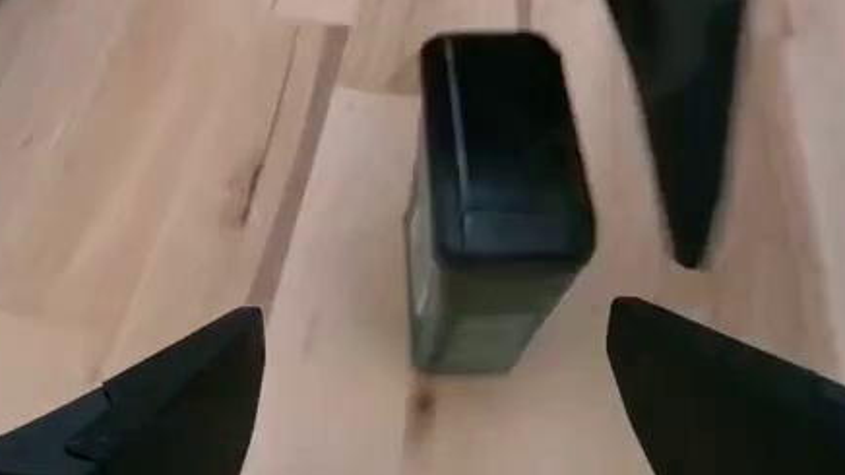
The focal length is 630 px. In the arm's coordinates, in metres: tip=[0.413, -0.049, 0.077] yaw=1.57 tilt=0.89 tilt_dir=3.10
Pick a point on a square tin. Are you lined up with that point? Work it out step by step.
Square tin: at (495, 200)
Where the gripper would land, going straight down: (403, 438)
Error right in the image ≈ 0.012 m
Error up in the image ≈ 0.025 m
Image right, in the arm's axes = (cos(yaw), sin(yaw)) = (cos(1.57), sin(1.57)) = (0.001, 1.000)
Image up, in the arm's axes = (-sin(yaw), cos(yaw)) = (-1.000, 0.001)
Move = error right * image right + error up * image up = 0.012 * (0.001, 1.000) + 0.025 * (-1.000, 0.001) = (-0.025, 0.012) m
Target = tip + move = (0.413, -0.049) + (-0.025, 0.012) = (0.388, -0.037) m
Distance to move = sqrt((-0.025)^2 + 0.012^2) = 0.028 m
Lined up (within 0.02 m)? 0.028 >= 0.02, so no
